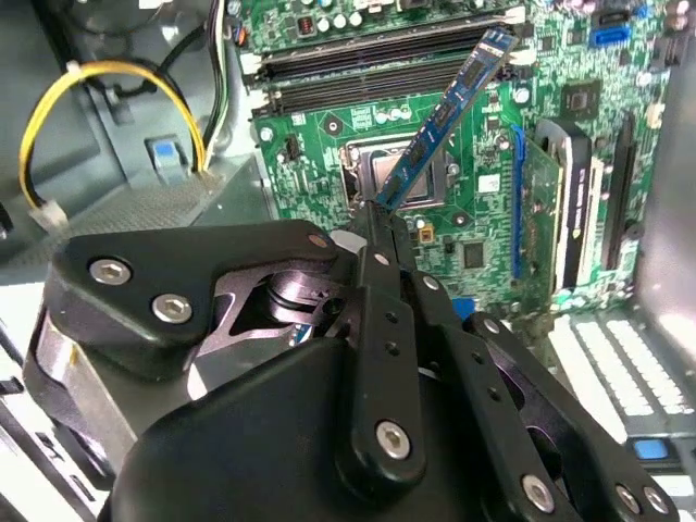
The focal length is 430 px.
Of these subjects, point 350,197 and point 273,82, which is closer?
point 273,82

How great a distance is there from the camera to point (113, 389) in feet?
0.22

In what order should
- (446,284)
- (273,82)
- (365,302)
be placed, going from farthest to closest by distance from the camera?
(446,284), (273,82), (365,302)

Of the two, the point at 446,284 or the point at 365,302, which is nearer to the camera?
the point at 365,302

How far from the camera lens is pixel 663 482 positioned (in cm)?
20.3

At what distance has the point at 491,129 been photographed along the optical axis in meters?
0.26

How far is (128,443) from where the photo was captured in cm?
6.5

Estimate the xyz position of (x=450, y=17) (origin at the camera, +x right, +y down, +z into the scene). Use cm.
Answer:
(5.7, -13.1, 23.3)

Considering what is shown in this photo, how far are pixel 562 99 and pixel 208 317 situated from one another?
0.833 ft

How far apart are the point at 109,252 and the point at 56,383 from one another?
28mm

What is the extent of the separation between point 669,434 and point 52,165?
0.37m

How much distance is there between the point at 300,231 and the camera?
4.68 inches

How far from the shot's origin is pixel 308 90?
258 mm

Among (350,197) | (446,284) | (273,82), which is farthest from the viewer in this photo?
(446,284)

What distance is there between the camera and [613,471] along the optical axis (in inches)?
3.38

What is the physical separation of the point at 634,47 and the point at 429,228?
0.15 metres

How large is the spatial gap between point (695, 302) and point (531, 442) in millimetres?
242

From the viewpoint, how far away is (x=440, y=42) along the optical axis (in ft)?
0.79

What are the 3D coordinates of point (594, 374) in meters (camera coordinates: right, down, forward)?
(0.160, 0.076, 0.275)

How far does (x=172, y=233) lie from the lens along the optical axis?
9.1 centimetres

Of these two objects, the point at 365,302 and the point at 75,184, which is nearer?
the point at 365,302

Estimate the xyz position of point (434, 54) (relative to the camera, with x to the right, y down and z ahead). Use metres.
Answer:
(0.050, -0.116, 0.245)

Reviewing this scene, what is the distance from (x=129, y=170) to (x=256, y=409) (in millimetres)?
294
